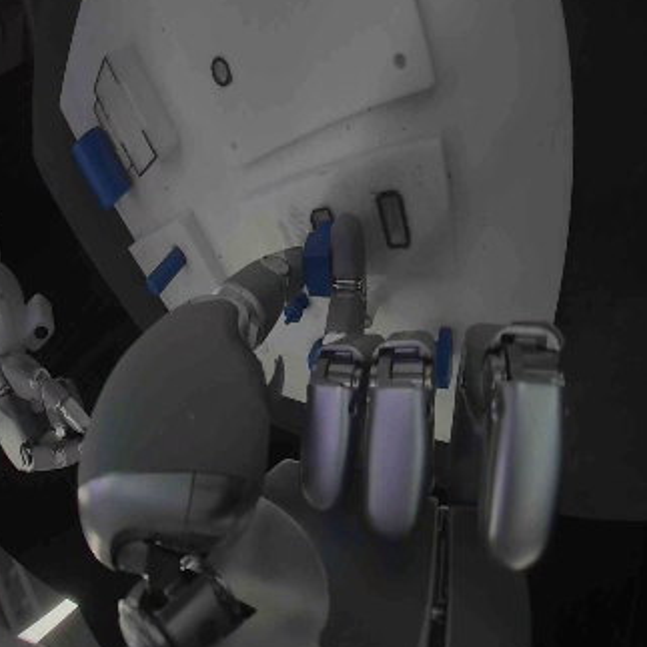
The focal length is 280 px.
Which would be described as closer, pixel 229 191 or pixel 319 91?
pixel 319 91

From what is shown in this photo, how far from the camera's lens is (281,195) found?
0.136m

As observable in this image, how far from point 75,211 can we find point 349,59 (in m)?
0.566

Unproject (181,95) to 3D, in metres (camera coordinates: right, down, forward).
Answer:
(-0.083, -0.110, 0.128)

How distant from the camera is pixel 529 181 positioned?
85mm

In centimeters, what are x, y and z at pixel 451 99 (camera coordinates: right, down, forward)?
(4.9, -6.5, 8.2)

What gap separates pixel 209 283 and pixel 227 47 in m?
0.161

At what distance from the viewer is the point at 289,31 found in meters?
0.081

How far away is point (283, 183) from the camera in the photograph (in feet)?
0.443

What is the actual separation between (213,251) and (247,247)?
0.044 meters

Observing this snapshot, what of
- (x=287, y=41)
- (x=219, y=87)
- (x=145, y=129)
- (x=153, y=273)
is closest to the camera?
(x=287, y=41)

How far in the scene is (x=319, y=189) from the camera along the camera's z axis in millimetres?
124

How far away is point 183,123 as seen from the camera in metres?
0.141

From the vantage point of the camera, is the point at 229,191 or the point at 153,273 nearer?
the point at 229,191

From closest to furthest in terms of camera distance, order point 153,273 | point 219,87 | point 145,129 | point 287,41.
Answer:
point 287,41, point 219,87, point 145,129, point 153,273

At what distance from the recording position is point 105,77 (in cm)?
11.3

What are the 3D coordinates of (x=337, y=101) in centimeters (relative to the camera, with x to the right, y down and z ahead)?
(0.7, -6.9, 9.4)

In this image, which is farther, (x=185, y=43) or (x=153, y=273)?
(x=153, y=273)

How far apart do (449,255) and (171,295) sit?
286mm

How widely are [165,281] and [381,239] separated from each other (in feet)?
0.573

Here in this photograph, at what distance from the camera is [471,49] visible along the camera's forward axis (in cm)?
6.8

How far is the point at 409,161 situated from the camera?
98mm

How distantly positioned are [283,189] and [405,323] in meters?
0.095
